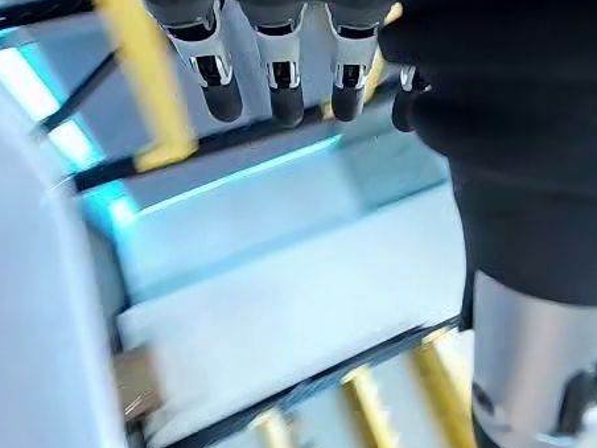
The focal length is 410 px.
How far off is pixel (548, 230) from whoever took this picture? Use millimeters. 61 millimeters
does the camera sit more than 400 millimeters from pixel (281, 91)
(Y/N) N
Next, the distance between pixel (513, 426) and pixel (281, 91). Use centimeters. 17.3 centimeters
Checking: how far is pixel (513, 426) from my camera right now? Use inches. 3.2 inches
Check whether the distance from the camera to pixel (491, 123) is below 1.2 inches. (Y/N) N
